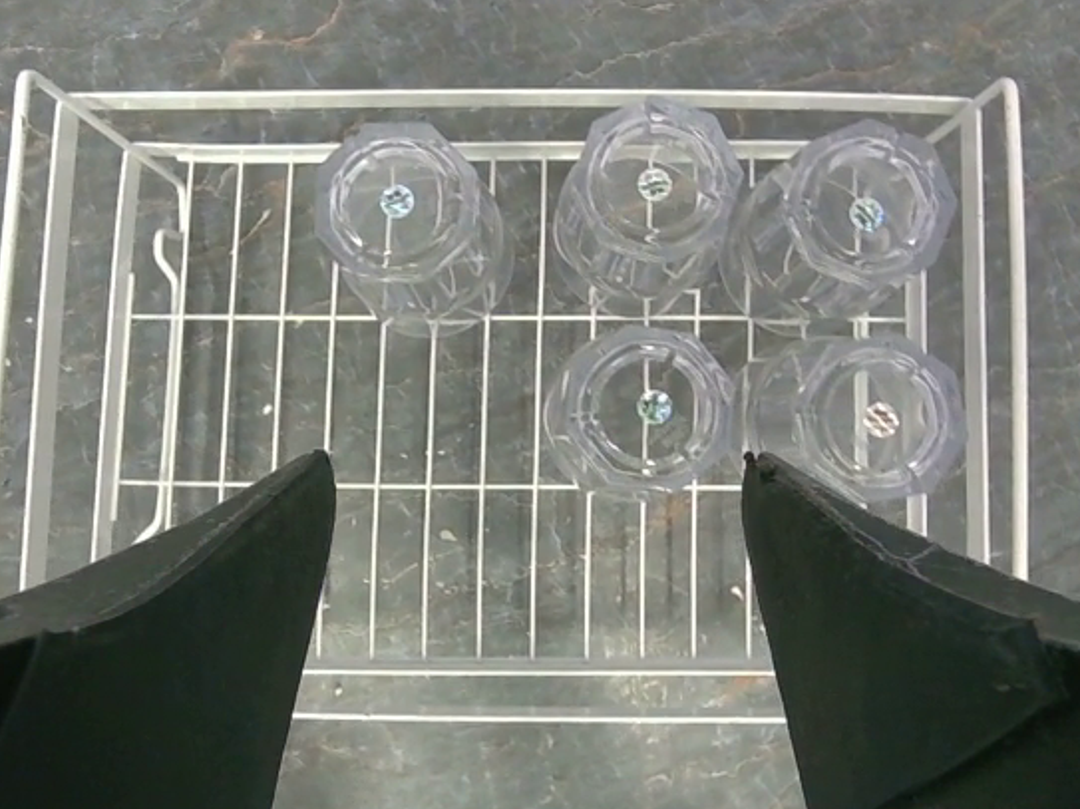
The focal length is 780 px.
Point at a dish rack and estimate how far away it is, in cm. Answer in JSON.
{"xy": [494, 593], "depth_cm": 42.5}
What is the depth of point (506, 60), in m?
0.45
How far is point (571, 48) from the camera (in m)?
0.45
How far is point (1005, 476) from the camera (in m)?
0.43
